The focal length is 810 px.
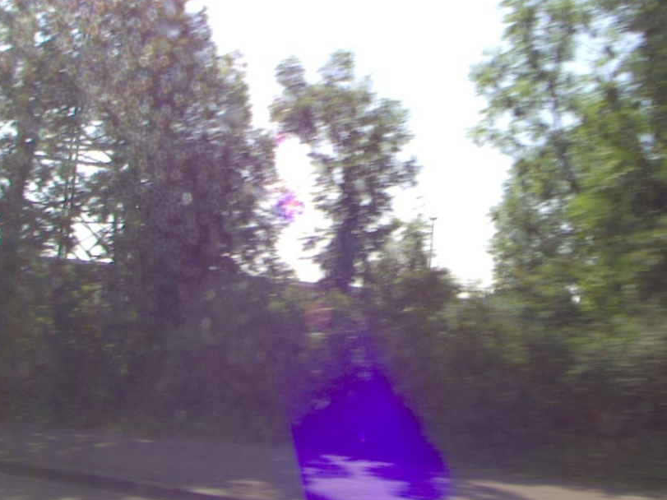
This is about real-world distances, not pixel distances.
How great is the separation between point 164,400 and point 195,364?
650 mm

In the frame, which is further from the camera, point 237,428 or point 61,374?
point 61,374

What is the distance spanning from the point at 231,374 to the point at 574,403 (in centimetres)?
463

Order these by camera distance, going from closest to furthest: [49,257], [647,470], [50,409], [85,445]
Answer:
[647,470], [85,445], [50,409], [49,257]

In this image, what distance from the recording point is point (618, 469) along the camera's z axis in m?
7.19

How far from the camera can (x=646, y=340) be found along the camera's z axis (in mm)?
7619

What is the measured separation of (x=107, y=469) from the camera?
7802 millimetres

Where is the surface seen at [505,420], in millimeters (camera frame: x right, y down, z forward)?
(1738, 1664, 8097)

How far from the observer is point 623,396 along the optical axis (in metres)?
7.86

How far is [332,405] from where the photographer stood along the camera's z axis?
944cm

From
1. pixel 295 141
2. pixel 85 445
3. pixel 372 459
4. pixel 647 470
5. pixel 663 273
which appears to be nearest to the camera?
pixel 647 470

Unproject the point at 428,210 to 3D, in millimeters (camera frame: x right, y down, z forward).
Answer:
(2097, -810, 18068)

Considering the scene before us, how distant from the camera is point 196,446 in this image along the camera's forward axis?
31.8 feet

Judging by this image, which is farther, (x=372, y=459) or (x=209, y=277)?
(x=209, y=277)

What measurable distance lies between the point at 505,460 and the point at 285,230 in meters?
6.32

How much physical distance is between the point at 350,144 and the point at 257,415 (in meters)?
3.84

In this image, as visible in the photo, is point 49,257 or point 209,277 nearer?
point 209,277

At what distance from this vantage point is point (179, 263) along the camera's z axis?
12.5 meters

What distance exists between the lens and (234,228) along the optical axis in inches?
531

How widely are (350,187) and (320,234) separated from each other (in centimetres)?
95

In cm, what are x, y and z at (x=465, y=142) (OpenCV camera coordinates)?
(210, -164, 1313)

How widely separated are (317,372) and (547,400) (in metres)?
2.79

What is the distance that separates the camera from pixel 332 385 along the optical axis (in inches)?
374
